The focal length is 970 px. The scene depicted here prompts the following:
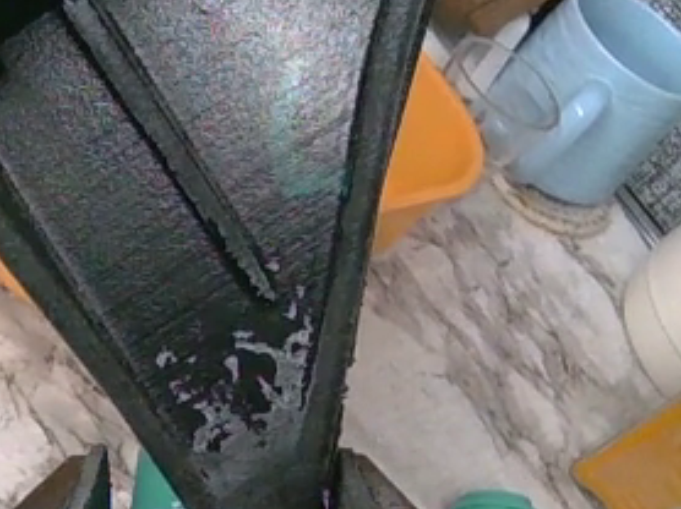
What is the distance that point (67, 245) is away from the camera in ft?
0.385

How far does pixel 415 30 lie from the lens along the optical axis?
4.52 inches

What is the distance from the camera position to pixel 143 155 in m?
0.117

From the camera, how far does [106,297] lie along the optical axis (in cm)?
11.8

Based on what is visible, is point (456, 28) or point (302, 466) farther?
point (456, 28)

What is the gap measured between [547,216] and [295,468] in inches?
18.68

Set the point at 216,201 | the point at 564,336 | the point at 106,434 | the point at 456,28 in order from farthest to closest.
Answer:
the point at 456,28, the point at 564,336, the point at 106,434, the point at 216,201

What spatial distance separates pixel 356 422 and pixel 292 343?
299mm

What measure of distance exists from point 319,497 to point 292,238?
0.035 m

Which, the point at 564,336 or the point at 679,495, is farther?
the point at 564,336

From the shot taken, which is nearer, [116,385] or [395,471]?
[116,385]

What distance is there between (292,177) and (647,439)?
350 mm

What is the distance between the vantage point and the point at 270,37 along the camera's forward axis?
0.390ft

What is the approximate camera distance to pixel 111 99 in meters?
0.117

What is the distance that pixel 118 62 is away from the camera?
4.41 inches

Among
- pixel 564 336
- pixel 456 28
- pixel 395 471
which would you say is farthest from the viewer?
pixel 456 28

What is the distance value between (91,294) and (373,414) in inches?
12.32

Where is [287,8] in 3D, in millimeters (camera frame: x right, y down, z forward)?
(-7, -29, 119)

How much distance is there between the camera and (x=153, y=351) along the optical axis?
0.119 m

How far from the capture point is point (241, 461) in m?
0.121

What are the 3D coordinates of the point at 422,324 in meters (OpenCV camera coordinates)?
(0.039, 0.035, 0.474)

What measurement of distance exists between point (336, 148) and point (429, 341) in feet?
1.164

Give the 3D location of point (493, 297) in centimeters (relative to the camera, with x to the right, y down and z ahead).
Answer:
(7.9, 2.3, 51.4)
